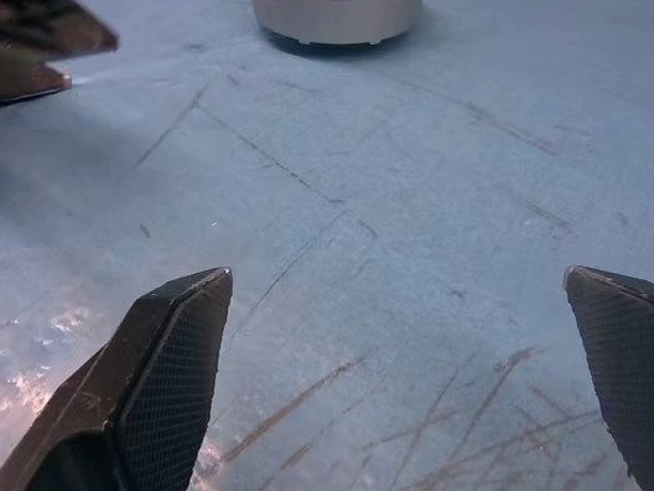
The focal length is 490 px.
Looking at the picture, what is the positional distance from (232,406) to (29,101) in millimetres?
180

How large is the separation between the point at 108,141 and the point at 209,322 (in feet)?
0.45

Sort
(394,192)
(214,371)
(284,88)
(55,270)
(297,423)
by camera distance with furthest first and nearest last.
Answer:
(284,88)
(394,192)
(55,270)
(297,423)
(214,371)

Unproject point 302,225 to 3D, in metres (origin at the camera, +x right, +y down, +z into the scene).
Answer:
(-0.008, -0.007, 0.167)

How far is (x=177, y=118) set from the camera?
8.23 inches

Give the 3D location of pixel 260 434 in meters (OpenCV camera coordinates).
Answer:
(-0.016, 0.046, 0.120)

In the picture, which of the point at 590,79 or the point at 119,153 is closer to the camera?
the point at 119,153

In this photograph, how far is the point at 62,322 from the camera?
142mm

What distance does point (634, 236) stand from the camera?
0.16 metres

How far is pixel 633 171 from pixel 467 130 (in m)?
0.07

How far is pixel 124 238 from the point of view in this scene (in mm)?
163

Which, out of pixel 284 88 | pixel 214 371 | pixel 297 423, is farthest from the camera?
pixel 284 88

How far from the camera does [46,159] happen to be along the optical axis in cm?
19.2

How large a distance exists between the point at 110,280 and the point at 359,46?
17.3 cm

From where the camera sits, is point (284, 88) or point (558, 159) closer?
point (558, 159)

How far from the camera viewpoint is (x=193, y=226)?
6.56 inches

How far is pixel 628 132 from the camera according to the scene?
201 mm

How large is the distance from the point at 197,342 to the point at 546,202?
0.455ft

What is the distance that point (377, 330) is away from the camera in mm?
139

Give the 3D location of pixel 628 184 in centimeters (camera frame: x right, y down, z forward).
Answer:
(11.5, -2.3, 18.0)

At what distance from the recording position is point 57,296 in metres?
0.15

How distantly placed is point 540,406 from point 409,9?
0.645 ft

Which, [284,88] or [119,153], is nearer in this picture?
[119,153]
